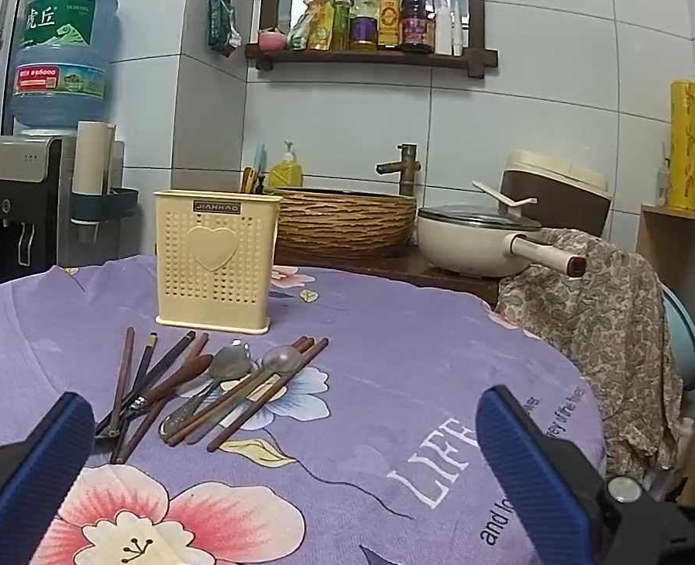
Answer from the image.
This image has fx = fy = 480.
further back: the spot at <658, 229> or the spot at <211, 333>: the spot at <658, 229>
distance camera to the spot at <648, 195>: 123.5 cm
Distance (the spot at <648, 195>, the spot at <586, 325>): 64.8 cm
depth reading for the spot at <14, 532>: 6.1 cm
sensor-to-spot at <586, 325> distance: 90.3 cm
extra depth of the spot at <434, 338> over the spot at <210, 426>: 22.2 cm
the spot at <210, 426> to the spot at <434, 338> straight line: 30.0 cm
